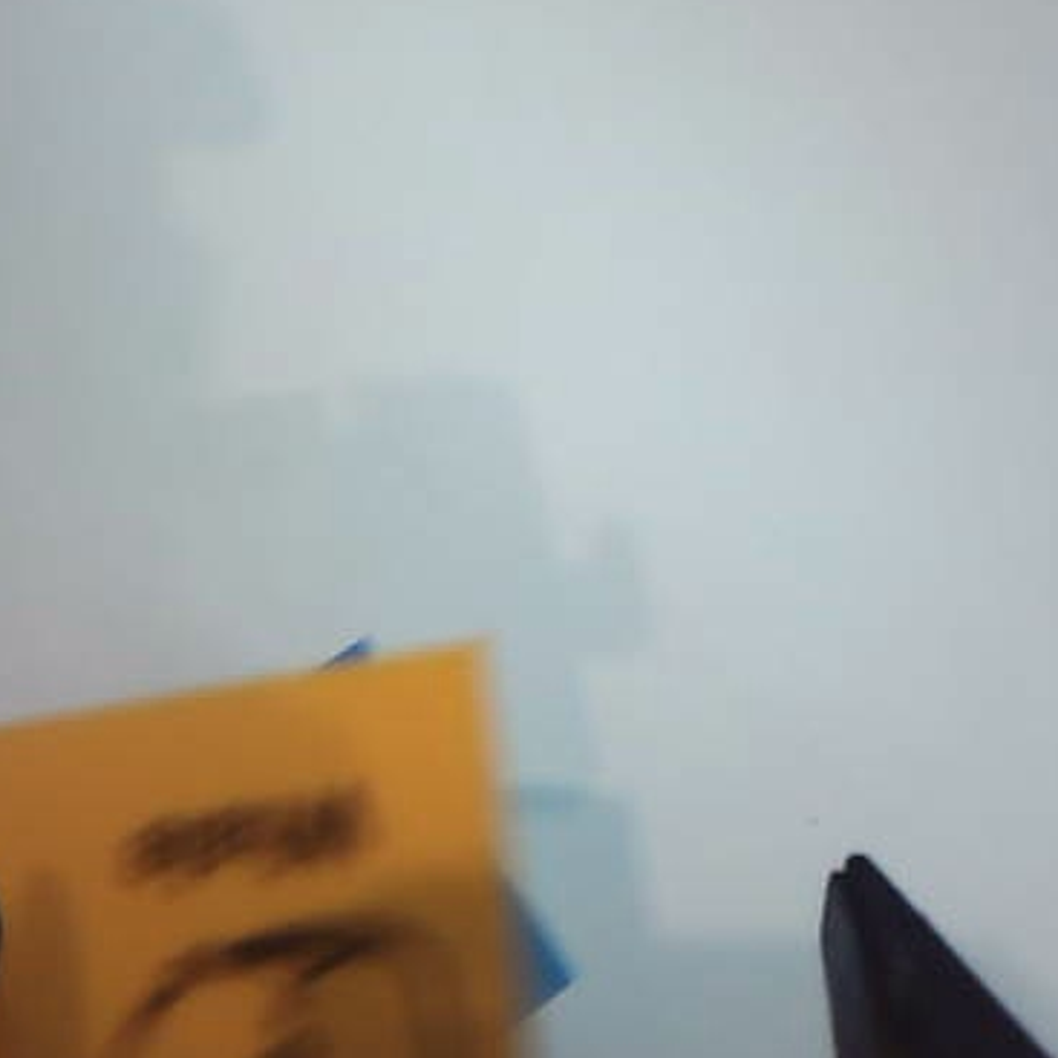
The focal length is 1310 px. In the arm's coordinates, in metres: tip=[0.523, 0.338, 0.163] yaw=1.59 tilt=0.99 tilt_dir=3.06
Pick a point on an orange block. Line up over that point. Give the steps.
Orange block: at (246, 874)
Going straight down, the gripper lands at: (394, 917)
Error right in the picture ≈ -0.013 m
Error up in the picture ≈ 0.003 m
Picture right, in the arm's axes = (cos(yaw), sin(yaw)) = (cos(1.59), sin(1.59)) = (-0.019, 1.000)
Picture up, in the arm's axes = (-sin(yaw), cos(yaw)) = (-1.000, -0.019)
Move = error right × picture right + error up × picture up = -0.013 × (-0.019, 1.000) + 0.003 × (-1.000, -0.019) = (-0.003, -0.013) m
Target = tip + move = (0.523, 0.338) + (-0.003, -0.013) = (0.520, 0.325) m
Distance to move = √((-0.003)² + (-0.013)²) = 0.013 m
Lined up before moving (within 0.02 m)? 0.013 < 0.02, so yes
